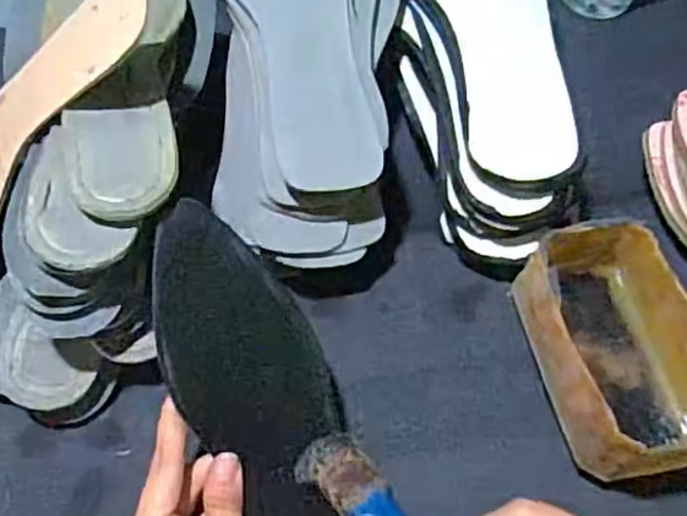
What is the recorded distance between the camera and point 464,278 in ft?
1.532

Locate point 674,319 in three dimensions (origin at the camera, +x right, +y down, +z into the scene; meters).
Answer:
(0.175, 0.032, 0.411)

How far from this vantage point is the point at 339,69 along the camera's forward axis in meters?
0.411

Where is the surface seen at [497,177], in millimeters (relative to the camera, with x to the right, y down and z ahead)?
(87, -47, 427)

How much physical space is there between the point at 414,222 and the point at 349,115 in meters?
0.110

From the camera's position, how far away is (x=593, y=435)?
37.7 cm

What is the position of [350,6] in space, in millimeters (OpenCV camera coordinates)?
(3, -153, 436)

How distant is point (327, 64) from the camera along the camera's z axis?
0.410 metres

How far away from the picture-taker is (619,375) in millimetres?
429

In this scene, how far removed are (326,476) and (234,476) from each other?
4.5 cm

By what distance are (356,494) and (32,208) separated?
0.659 feet

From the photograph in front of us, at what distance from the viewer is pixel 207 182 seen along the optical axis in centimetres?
44.7

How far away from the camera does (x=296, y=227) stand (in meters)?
0.420

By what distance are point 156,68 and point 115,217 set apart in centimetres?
11.9

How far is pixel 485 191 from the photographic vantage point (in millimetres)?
427

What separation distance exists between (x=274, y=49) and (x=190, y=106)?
7.0 centimetres

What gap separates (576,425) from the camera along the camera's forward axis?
392 millimetres
